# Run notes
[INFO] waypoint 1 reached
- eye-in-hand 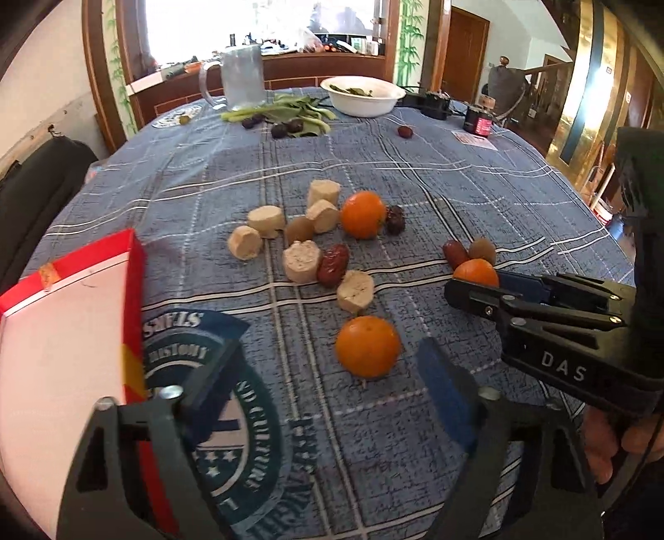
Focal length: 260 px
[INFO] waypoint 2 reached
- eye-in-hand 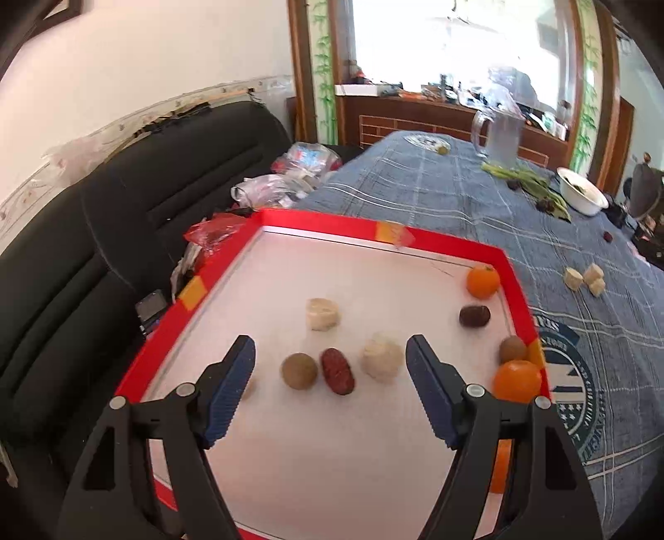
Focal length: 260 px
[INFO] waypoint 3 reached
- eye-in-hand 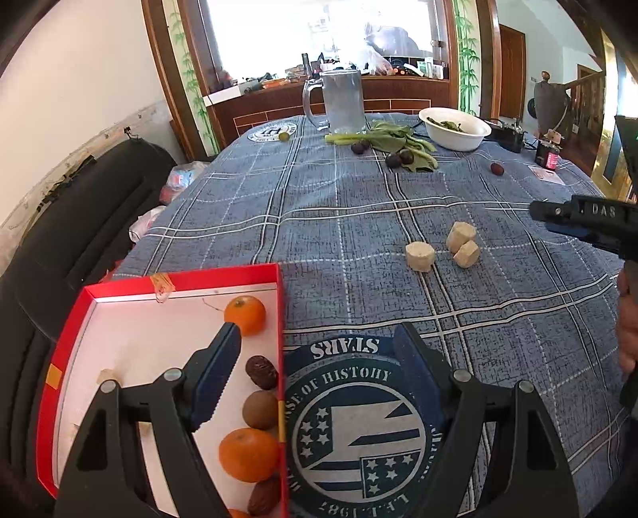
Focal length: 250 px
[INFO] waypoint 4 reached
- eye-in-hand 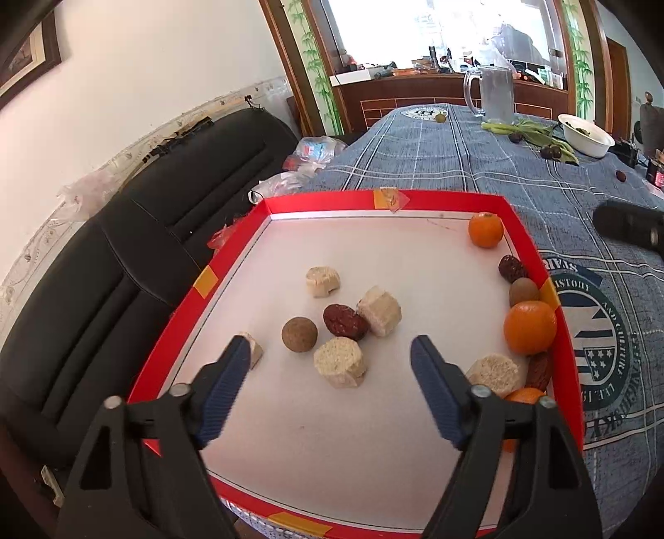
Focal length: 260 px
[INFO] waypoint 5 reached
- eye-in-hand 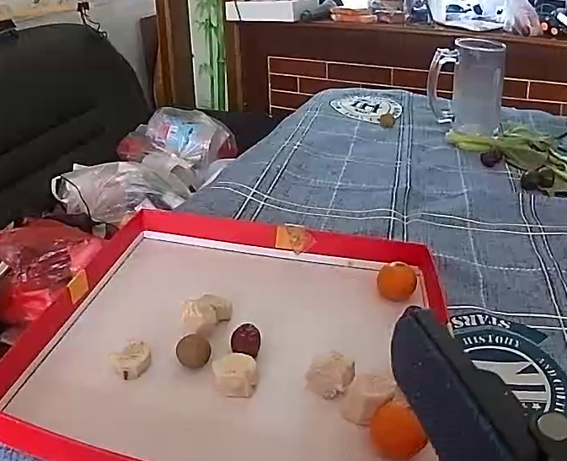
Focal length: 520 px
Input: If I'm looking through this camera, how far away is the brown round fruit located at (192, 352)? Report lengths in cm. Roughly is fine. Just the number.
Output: 31
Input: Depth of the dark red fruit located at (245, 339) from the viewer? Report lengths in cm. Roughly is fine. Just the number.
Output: 33
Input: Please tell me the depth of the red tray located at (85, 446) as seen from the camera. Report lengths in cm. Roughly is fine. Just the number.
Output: 22
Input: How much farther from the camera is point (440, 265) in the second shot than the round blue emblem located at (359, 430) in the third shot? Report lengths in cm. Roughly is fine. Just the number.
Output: 11
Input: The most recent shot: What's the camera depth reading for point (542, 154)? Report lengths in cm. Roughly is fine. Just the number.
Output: 64
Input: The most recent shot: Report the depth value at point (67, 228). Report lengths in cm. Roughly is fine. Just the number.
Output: 86
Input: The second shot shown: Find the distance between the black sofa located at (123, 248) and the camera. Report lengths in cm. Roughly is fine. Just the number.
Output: 57
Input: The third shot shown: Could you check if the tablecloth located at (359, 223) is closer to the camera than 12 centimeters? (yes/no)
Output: no
